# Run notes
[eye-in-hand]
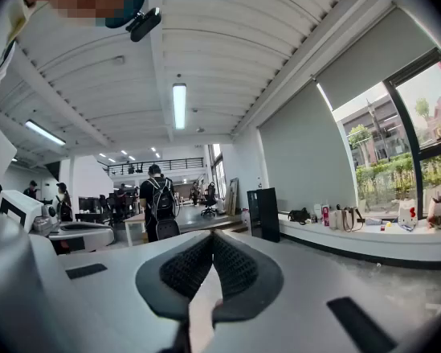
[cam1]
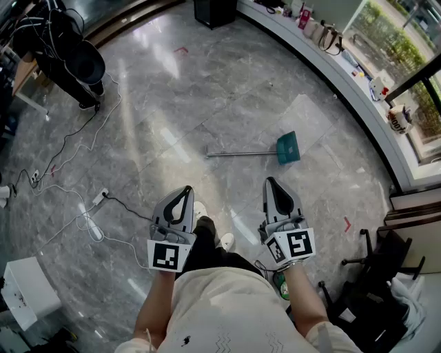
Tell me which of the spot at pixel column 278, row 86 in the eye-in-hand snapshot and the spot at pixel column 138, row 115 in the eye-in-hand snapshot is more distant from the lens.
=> spot at pixel column 138, row 115 in the eye-in-hand snapshot
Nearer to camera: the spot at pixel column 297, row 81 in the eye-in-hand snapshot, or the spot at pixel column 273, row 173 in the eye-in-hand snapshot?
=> spot at pixel column 297, row 81 in the eye-in-hand snapshot
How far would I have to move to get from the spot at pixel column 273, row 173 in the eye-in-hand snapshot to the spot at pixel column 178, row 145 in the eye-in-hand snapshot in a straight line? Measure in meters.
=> 2.73
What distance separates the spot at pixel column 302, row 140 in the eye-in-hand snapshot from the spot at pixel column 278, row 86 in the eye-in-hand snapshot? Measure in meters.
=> 1.04
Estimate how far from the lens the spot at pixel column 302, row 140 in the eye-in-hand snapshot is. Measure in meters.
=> 1.85
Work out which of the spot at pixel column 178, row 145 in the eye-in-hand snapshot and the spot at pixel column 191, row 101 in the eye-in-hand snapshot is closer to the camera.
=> spot at pixel column 191, row 101 in the eye-in-hand snapshot
